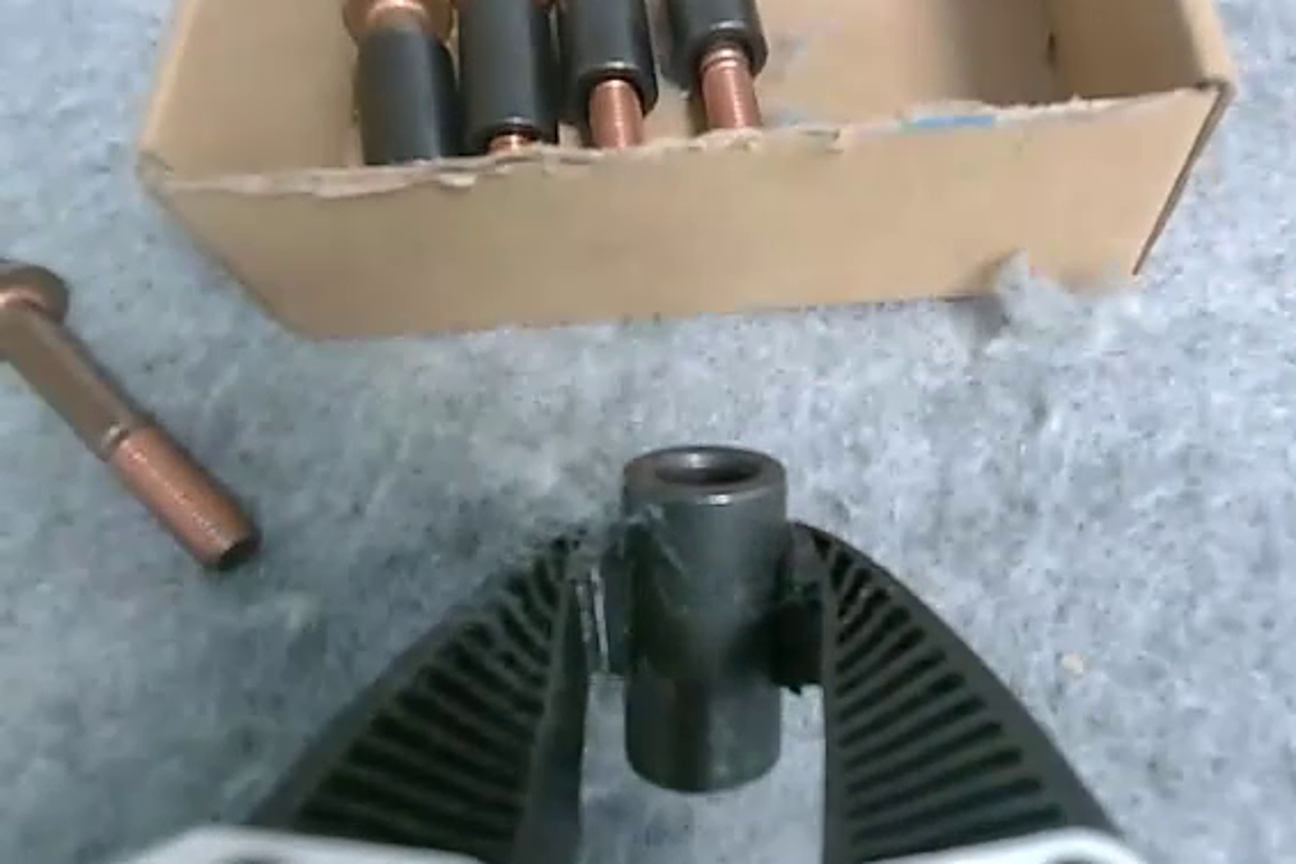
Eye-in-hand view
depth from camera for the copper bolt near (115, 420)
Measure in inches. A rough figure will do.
7 in
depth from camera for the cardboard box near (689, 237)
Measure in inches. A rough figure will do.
6 in
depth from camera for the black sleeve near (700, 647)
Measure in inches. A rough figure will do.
4 in
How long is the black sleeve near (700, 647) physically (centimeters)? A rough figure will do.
4 cm
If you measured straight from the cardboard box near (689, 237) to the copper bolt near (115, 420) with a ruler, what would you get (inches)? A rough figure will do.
4 in
